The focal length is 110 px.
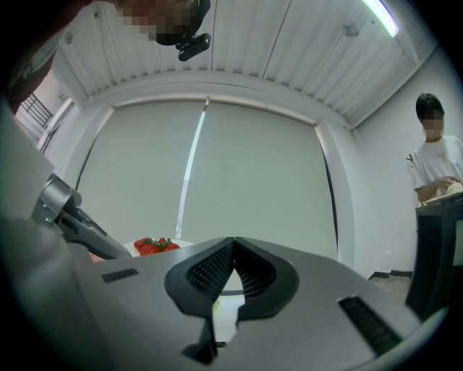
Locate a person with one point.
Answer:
(434, 157)

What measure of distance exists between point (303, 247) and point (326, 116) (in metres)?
2.01

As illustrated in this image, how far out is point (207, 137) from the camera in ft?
3.56

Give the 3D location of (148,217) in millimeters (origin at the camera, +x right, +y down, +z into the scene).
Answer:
(-737, 300, 774)

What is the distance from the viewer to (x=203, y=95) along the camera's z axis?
121.9 centimetres

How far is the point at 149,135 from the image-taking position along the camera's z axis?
1008 millimetres

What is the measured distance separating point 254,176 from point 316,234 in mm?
913

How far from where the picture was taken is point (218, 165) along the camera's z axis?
3.294ft

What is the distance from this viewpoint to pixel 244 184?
3.221 ft

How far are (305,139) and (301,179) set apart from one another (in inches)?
26.89

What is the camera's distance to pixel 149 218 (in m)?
0.77

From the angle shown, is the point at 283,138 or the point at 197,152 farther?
the point at 283,138

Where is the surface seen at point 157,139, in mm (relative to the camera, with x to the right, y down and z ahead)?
(-836, -471, 1006)

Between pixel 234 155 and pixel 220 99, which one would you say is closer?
pixel 234 155

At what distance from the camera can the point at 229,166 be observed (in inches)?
40.00

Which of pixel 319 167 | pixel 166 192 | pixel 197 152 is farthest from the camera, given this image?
pixel 319 167

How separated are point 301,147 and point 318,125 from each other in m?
0.71

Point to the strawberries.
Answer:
[156,246]

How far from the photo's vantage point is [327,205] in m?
1.06
